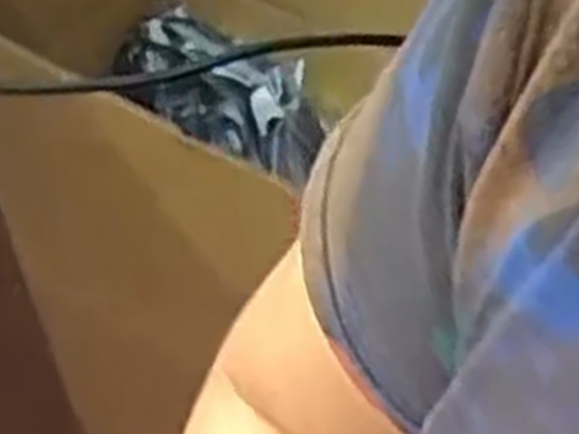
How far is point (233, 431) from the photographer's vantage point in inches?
15.88

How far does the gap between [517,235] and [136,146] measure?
48.2cm

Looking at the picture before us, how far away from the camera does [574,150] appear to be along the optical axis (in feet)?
0.74

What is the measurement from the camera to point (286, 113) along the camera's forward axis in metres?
1.08

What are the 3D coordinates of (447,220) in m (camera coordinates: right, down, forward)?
(0.031, 0.000, 0.259)

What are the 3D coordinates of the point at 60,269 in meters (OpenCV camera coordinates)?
(-0.145, 0.034, 0.785)

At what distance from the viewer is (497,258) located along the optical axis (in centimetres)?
23.7

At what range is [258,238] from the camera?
710 mm

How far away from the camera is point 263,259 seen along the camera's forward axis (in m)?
0.72

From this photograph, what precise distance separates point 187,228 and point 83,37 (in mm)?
531

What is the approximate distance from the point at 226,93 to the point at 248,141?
5.1 cm

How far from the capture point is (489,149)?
240 millimetres

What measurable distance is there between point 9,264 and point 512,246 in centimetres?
74.7

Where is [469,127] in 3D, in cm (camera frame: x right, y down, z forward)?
(3.4, -1.7, 24.3)

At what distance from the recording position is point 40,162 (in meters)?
0.73

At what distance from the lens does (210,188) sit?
2.280ft
